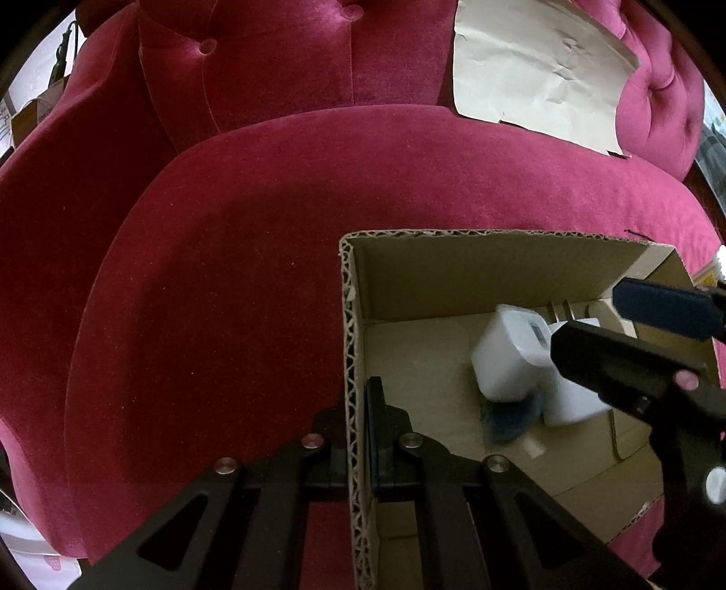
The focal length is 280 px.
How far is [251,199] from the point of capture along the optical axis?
0.20 m

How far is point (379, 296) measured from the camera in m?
0.12

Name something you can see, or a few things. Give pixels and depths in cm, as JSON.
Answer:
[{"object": "cardboard box", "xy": [477, 267], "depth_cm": 10.4}]

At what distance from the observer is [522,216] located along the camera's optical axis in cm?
17.6

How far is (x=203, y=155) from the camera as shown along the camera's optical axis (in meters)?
0.25

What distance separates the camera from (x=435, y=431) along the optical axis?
0.397 feet

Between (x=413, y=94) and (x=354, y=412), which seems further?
(x=413, y=94)

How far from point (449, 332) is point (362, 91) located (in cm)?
31.6

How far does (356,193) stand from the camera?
0.628 feet

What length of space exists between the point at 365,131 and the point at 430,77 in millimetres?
142

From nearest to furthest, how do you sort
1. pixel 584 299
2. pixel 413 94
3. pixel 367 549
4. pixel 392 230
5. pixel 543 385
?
pixel 367 549 < pixel 392 230 < pixel 543 385 < pixel 584 299 < pixel 413 94

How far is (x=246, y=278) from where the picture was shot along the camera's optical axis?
0.17m

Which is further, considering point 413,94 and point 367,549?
point 413,94

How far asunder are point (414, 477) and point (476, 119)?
0.34 m

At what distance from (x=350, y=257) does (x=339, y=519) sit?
11.6 centimetres

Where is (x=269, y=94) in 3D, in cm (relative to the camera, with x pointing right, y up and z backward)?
(-11.5, 27.8, -25.9)

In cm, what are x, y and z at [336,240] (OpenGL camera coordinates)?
(-1.4, 4.6, -17.2)

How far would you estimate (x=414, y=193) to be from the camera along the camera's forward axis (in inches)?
7.40
